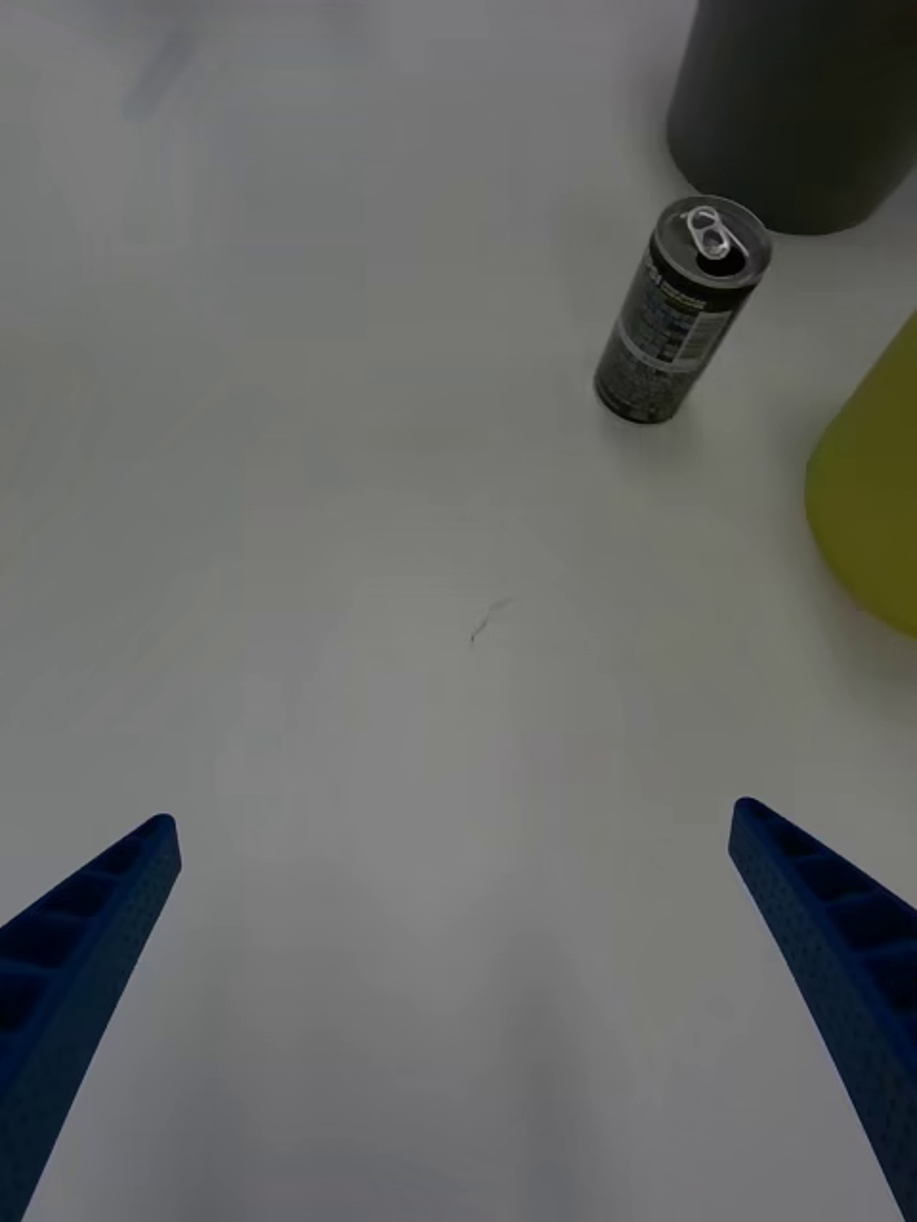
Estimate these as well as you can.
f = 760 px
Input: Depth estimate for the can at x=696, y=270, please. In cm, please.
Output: In camera coordinates, the can at x=696, y=270 has a depth of 31.6 cm.
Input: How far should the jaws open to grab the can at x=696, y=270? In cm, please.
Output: The width of the can at x=696, y=270 is 4.8 cm.
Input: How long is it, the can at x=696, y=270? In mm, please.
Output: The longest measurement of the can at x=696, y=270 is around 110 mm.
